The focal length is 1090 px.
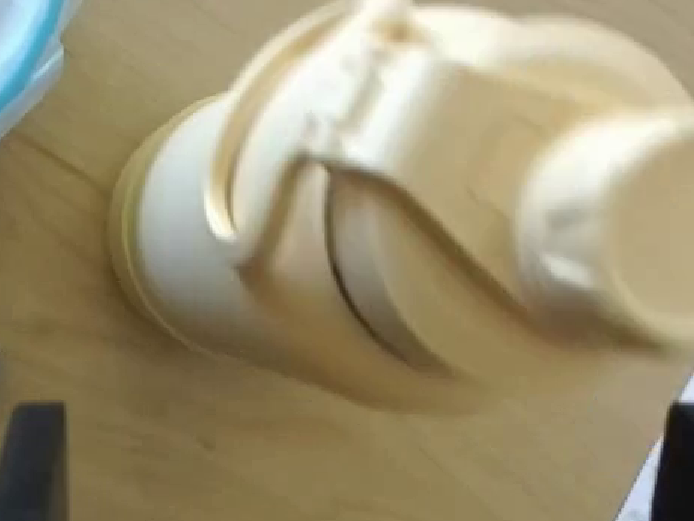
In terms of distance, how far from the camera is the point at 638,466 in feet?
1.62

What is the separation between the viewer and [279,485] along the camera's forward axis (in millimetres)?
433

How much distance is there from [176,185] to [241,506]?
16.9cm

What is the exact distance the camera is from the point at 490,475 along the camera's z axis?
18.40 inches

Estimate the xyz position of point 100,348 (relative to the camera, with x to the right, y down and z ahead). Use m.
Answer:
(-0.094, 0.033, 0.408)

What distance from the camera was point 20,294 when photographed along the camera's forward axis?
397 millimetres

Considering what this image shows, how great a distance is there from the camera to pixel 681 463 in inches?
6.38

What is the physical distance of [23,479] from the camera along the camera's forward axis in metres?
0.13

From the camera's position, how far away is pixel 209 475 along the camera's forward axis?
1.387ft

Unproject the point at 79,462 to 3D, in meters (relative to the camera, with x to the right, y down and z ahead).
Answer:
(-0.101, 0.077, 0.404)

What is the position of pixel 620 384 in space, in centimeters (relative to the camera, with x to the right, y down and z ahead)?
(11.3, 5.3, 49.0)

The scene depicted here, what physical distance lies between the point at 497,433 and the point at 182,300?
0.629ft

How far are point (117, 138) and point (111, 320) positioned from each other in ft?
0.23

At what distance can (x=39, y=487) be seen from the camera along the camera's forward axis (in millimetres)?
125

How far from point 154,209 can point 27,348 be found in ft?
0.34

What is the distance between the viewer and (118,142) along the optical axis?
1.353 ft
